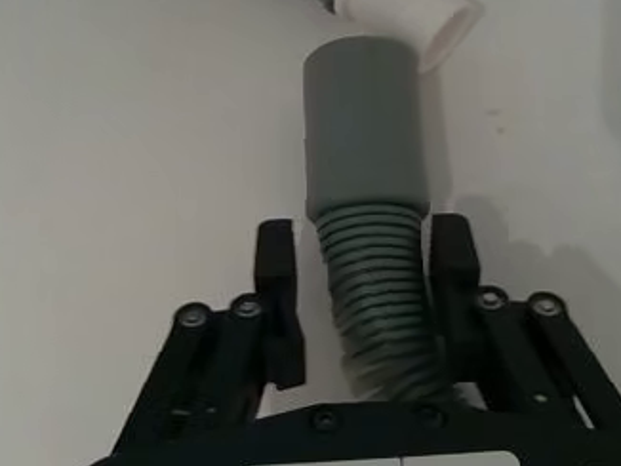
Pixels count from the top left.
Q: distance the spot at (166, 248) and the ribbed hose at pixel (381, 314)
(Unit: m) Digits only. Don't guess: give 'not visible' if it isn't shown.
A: 0.053
